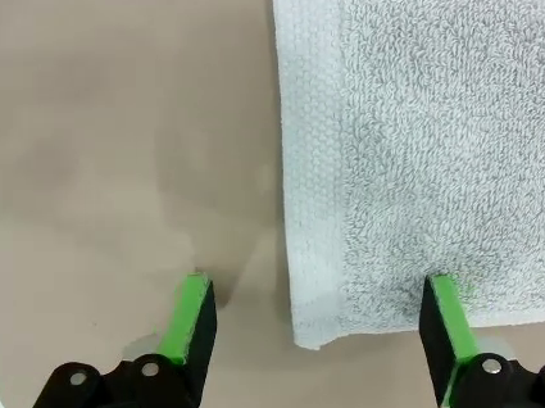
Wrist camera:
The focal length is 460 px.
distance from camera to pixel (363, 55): 11.6 cm.
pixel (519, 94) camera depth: 11.6 cm.
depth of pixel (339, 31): 11.4 cm.
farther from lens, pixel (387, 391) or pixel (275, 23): Pixel (387, 391).
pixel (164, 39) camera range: 11.9 cm.
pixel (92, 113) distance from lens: 13.0 cm.
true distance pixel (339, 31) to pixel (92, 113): 7.5 cm.
